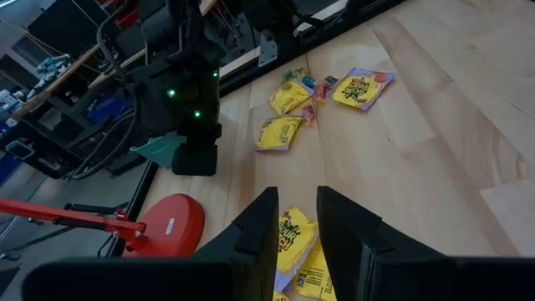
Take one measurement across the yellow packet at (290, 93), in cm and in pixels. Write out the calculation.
Real size: about 7.2 cm
Endpoints: (272, 107), (304, 85)
Size in pixels = sqrt((304 - 272)^2 + (107 - 85)^2) = 39 px
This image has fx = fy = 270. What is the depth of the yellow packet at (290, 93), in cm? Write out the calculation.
Depth = focal length * real size / size in pixels = 270 * 7.2 / 39 = 49.8 cm
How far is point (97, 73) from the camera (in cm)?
325.1
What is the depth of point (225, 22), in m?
3.123
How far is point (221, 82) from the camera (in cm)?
70.6
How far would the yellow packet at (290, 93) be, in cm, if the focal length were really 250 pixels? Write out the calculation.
Depth = focal length * real size / size in pixels = 250 * 7.2 / 39 = 46.2 cm
